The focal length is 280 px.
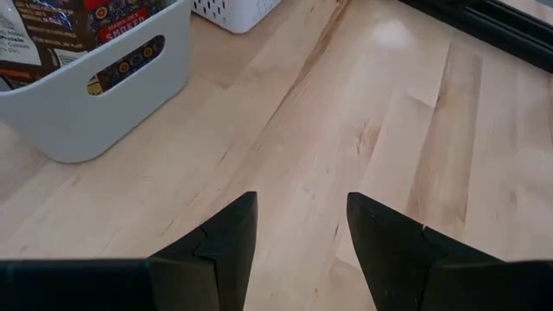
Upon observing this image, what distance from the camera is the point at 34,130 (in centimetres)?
15.1

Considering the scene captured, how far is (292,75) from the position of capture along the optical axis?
271mm

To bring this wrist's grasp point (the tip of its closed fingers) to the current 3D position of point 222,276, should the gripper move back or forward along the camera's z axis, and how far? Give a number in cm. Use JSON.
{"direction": "back", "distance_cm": 4.5}

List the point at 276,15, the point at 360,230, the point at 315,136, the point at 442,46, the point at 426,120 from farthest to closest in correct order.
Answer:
1. the point at 442,46
2. the point at 276,15
3. the point at 426,120
4. the point at 315,136
5. the point at 360,230

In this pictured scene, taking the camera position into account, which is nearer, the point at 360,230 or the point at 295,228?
the point at 360,230

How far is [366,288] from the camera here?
191 mm

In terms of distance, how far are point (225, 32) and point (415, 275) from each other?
0.918 ft

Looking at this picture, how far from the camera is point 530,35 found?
369 millimetres

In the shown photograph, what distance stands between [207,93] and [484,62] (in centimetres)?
34.2

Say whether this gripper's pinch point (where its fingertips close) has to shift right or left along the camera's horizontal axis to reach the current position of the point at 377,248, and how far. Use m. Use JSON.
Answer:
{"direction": "right", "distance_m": 0.018}

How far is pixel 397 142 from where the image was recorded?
0.845 ft

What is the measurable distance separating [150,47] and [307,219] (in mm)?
157

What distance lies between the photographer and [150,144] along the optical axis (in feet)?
0.686

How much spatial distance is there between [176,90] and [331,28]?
192mm

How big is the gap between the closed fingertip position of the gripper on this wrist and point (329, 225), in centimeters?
10.6

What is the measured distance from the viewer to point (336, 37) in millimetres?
311

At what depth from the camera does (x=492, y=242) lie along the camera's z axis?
22.9 centimetres

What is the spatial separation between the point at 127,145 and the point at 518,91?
427mm

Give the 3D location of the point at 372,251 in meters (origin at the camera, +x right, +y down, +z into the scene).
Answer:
(0.028, 0.028, 0.084)

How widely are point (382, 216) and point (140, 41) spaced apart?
15.8cm

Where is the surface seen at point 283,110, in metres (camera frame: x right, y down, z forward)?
(0.004, -0.043, 0.249)

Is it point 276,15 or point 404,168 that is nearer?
point 404,168

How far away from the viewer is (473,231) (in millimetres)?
229

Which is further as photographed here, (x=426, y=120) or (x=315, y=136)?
(x=426, y=120)

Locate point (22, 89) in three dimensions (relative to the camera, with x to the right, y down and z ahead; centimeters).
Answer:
(-11.2, -3.0, 12.1)

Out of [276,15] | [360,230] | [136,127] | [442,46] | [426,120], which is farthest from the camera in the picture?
[442,46]

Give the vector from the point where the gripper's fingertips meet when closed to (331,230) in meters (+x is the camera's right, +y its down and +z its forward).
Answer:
(0.029, 0.034, 0.097)
